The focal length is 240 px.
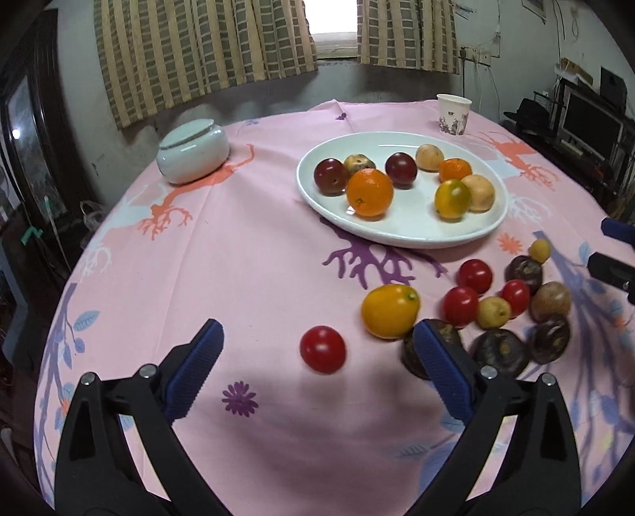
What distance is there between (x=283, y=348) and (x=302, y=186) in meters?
0.157

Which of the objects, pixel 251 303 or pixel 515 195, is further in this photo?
pixel 515 195

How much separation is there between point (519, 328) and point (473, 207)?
13.5cm

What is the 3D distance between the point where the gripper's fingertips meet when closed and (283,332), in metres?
0.053

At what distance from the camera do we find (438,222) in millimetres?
225

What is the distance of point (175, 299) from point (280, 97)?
955mm

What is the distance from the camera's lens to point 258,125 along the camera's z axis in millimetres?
496

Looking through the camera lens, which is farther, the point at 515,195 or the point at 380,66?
the point at 380,66

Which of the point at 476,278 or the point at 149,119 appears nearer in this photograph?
the point at 476,278

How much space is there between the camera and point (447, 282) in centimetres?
17.8

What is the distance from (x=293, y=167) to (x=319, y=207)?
6.11 inches

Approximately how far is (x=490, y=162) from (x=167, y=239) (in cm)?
48.7

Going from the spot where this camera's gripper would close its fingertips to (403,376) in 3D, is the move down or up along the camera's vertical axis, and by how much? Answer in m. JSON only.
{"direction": "down", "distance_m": 0.047}

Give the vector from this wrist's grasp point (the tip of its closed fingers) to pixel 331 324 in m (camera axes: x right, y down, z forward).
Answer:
(0.010, 0.018, 0.041)

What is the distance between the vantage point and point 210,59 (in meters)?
0.607

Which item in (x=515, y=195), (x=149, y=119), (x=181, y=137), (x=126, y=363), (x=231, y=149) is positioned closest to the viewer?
(x=126, y=363)

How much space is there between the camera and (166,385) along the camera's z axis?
0.059 metres

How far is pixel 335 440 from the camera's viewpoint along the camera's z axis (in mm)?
114

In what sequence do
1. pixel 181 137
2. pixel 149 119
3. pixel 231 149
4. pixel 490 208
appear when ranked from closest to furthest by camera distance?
pixel 490 208 → pixel 181 137 → pixel 231 149 → pixel 149 119

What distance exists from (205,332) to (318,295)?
0.110 meters

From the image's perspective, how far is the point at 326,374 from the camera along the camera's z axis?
146 millimetres

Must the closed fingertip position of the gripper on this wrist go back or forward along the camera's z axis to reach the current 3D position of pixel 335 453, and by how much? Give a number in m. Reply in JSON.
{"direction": "back", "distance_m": 0.023}

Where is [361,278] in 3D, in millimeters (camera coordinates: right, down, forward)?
(36, 22, 197)

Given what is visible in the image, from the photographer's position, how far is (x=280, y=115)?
53.7cm

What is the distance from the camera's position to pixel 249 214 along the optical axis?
0.881 feet

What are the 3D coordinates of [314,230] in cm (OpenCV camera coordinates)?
(-0.3, -2.0, 23.3)

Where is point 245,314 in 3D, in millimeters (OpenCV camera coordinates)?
(-57, 50, 183)
